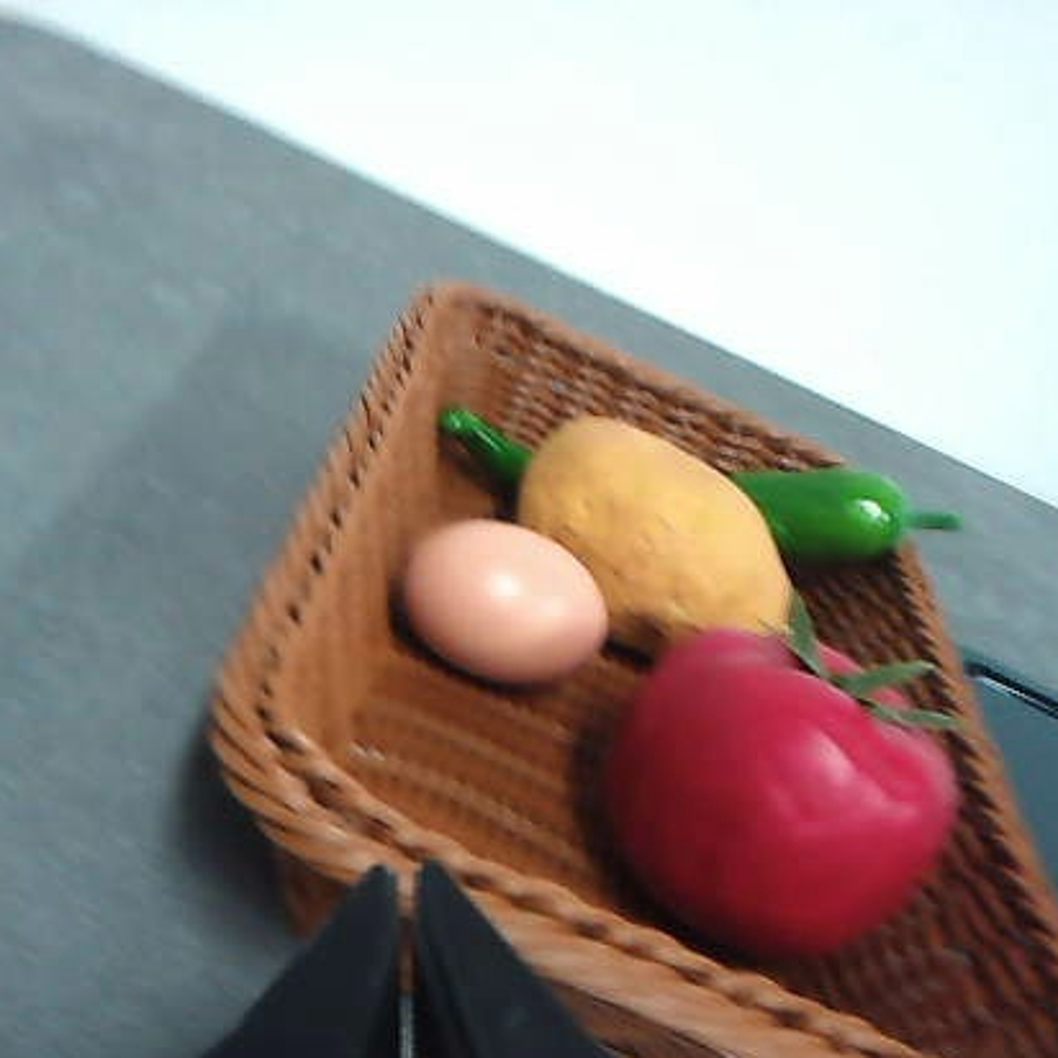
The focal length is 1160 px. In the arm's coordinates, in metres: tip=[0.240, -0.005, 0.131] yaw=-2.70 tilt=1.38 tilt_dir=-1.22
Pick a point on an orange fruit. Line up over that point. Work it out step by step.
Orange fruit: pixel (656, 525)
Spot straight below the gripper: below the picture
Offset right in the picture ≈ 0.095 m
Offset up in the picture ≈ 0.214 m
Picture right, in the arm's axes = (cos(yaw), sin(yaw)) = (cos(-2.70), sin(-2.70)) = (-0.904, -0.427)
Picture up, in the arm's axes = (-sin(yaw), cos(yaw)) = (0.427, -0.904)
Move = offset right × picture right + offset up × picture up = 0.095 × (-0.904, -0.427) + 0.214 × (0.427, -0.904) = (0.005, -0.234) m
New position = tip + move = (0.240, -0.005) + (0.005, -0.234) = (0.245, -0.239) m
Length of the move = √(0.005² + (-0.234)²) = 0.234 m
Lined up before moving (within 0.02 m)? 0.234 ≥ 0.02, so no
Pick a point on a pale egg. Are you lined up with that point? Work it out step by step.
Pale egg: pixel (504, 597)
Spot straight below the gripper: below the picture
Offset right in the picture ≈ 0.052 m
Offset up in the picture ≈ 0.176 m
Picture right, in the arm's axes = (cos(yaw), sin(yaw)) = (cos(-2.70), sin(-2.70)) = (-0.904, -0.427)
Picture up, in the arm's axes = (-sin(yaw), cos(yaw)) = (0.427, -0.904)
Move = offset right × picture right + offset up × picture up = 0.052 × (-0.904, -0.427) + 0.176 × (0.427, -0.904) = (0.028, -0.181) m
New position = tip + move = (0.240, -0.005) + (0.028, -0.181) = (0.268, -0.186) m
Length of the move = √(0.028² + (-0.181)²) = 0.183 m
Lined up (within 0.02 m)? 0.183 ≥ 0.02, so no
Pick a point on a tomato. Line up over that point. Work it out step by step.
Tomato: pixel (776, 799)
Spot straight below the gripper: below the picture
Offset right in the picture ≈ 0.100 m
Offset up in the picture ≈ 0.099 m
Picture right, in the arm's axes = (cos(yaw), sin(yaw)) = (cos(-2.70), sin(-2.70)) = (-0.904, -0.427)
Picture up, in the arm's axes = (-sin(yaw), cos(yaw)) = (0.427, -0.904)
Move = offset right × picture right + offset up × picture up = 0.100 × (-0.904, -0.427) + 0.099 × (0.427, -0.904) = (-0.048, -0.132) m
New position = tip + move = (0.240, -0.005) + (-0.048, -0.132) = (0.192, -0.137) m
Length of the move = √((-0.048)² + (-0.132)²) = 0.140 m
Lined up before moving (within 0.02 m)? 0.140 ≥ 0.02, so no
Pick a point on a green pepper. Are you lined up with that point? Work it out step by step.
Green pepper: pixel (820, 509)
Spot straight below the gripper: below the picture
Offset right in the picture ≈ 0.164 m
Offset up in the picture ≈ 0.264 m
Picture right, in the arm's axes = (cos(yaw), sin(yaw)) = (cos(-2.70), sin(-2.70)) = (-0.904, -0.427)
Picture up, in the arm's axes = (-sin(yaw), cos(yaw)) = (0.427, -0.904)
Move = offset right × picture right + offset up × picture up = 0.164 × (-0.904, -0.427) + 0.264 × (0.427, -0.904) = (-0.036, -0.309) m
New position = tip + move = (0.240, -0.005) + (-0.036, -0.309) = (0.204, -0.314) m
Length of the move = √((-0.036)² + (-0.309)²) = 0.311 m
Lined up (within 0.02 m)? 0.311 ≥ 0.02, so no
